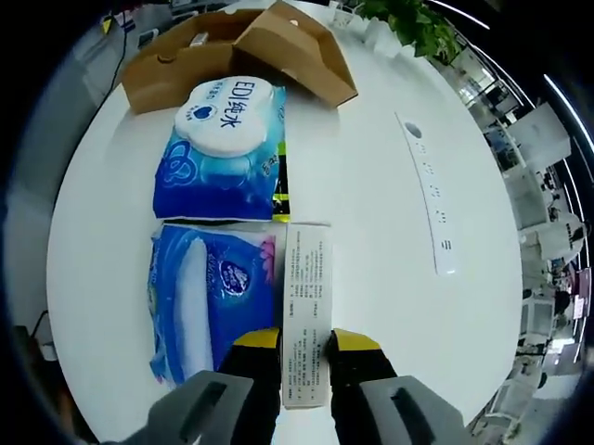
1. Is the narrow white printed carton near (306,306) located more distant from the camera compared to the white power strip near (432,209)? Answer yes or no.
no
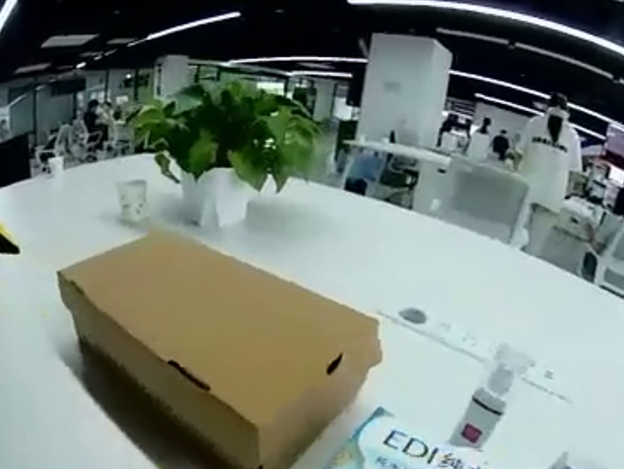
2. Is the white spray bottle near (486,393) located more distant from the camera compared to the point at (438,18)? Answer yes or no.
no
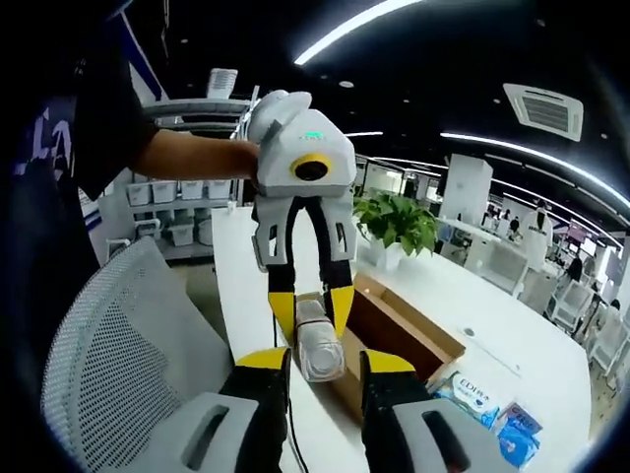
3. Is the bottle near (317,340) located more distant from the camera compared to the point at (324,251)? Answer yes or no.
no
